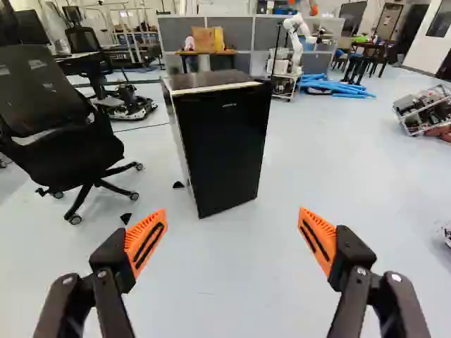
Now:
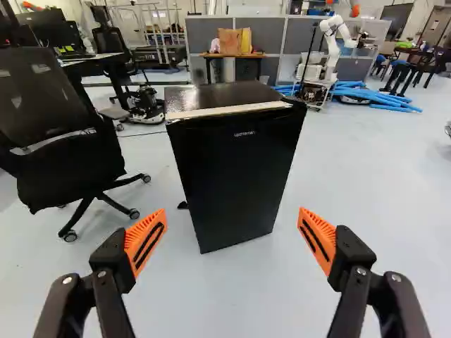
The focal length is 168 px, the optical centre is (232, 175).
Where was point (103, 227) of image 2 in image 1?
[105, 210]
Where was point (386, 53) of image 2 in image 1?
[344, 48]
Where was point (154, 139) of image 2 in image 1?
[140, 133]
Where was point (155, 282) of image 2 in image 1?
[163, 243]
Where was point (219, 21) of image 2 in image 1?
[191, 20]
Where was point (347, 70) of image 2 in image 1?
[311, 64]
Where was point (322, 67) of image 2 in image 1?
[288, 62]
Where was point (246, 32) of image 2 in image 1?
[218, 31]
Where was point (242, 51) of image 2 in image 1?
[216, 48]
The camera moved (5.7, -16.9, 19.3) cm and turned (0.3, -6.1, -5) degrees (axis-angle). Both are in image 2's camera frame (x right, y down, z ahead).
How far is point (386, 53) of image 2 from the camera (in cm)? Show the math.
In image 1: (344, 48)
Lens distortion: too large to triangulate
Depth ~ 425.6 cm
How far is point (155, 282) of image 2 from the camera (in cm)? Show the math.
In image 1: (163, 243)
Lens distortion: small
Without the rotation = (163, 243) rotated by (-0.3, 6.1, 5) degrees = (178, 236)
Shift in y = 236 - 282 = -46 px
Pixels from centre = 236 - 175 = 61 px
Depth = (focal length * move down - pixels from centre * move ahead) / shift = (168 * (-16.9) - 61 * 19.3) / (-46) = (-2839.2 - 1177.3) / (-46) = -4016.5 / (-46) = 87.3 cm
